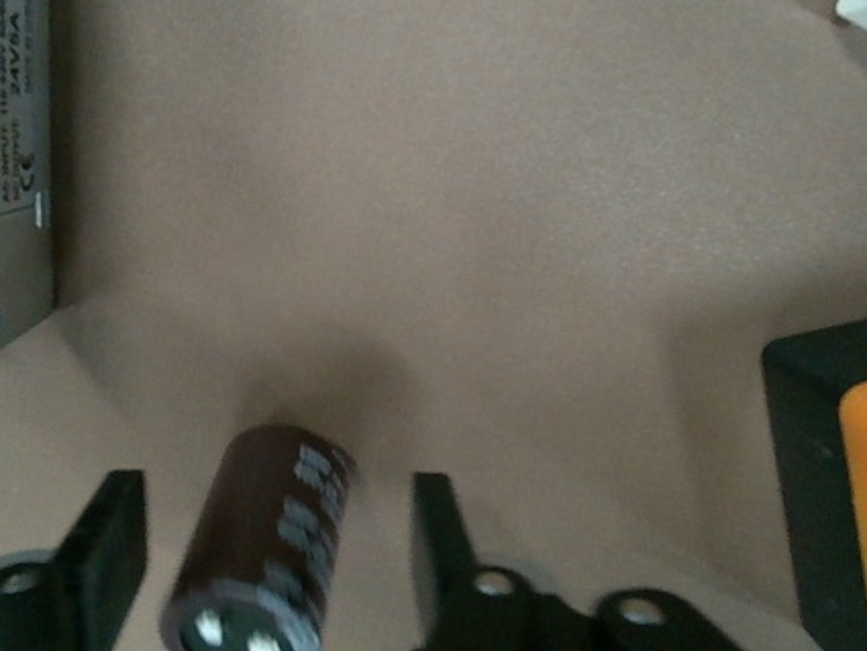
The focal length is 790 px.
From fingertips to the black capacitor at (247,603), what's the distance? 4.1 cm
